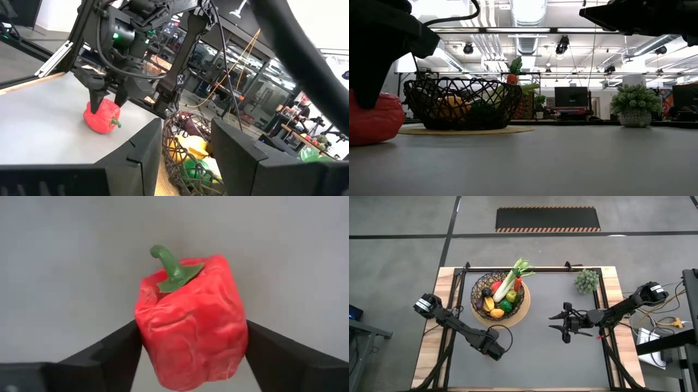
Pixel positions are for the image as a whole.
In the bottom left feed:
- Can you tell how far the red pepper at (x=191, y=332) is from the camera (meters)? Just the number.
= 0.081
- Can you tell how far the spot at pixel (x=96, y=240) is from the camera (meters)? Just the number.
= 0.128
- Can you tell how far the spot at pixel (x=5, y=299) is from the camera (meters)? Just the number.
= 0.143
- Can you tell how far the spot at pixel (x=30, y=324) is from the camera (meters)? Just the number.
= 0.150
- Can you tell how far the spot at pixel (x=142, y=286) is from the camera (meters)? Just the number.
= 0.095
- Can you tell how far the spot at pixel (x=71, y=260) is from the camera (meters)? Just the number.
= 0.133
